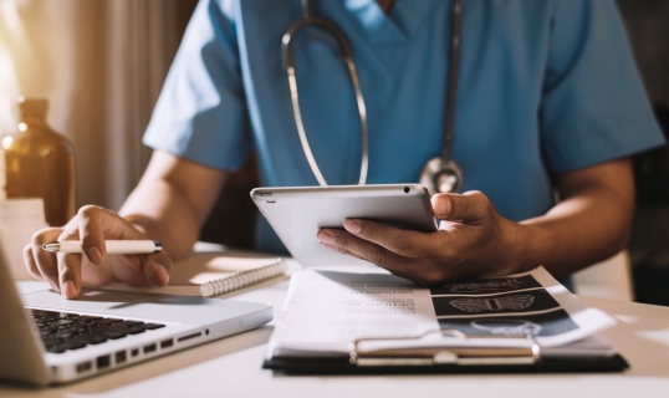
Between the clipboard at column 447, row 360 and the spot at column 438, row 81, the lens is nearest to the clipboard at column 447, row 360.
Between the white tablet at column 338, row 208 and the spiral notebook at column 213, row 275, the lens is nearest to the white tablet.
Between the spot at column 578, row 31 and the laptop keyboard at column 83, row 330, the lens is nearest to the laptop keyboard at column 83, row 330.
